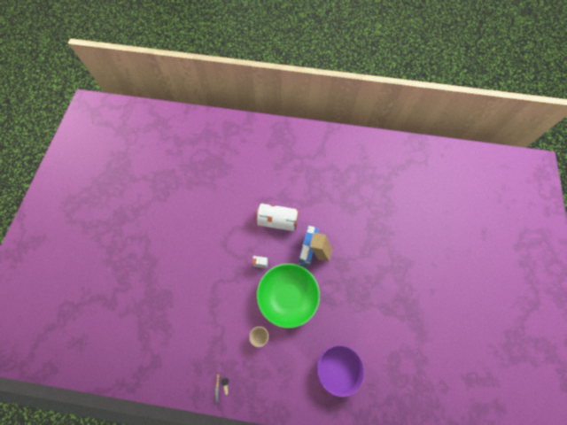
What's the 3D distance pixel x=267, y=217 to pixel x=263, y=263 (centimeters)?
13.6
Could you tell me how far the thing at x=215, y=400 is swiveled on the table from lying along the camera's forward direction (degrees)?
1
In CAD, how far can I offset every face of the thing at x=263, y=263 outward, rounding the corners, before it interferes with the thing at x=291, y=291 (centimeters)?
1.8
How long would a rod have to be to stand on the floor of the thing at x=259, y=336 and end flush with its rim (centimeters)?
3.2
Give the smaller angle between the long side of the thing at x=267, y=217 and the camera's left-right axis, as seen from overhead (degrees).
10
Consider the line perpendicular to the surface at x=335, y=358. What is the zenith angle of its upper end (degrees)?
0
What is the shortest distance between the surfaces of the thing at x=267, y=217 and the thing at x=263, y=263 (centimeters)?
10.0
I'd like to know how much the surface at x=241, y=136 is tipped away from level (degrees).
0
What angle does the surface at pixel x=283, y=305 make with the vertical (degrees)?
88
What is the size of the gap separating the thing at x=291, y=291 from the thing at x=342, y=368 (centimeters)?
8.5
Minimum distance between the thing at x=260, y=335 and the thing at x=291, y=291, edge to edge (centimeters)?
2.6
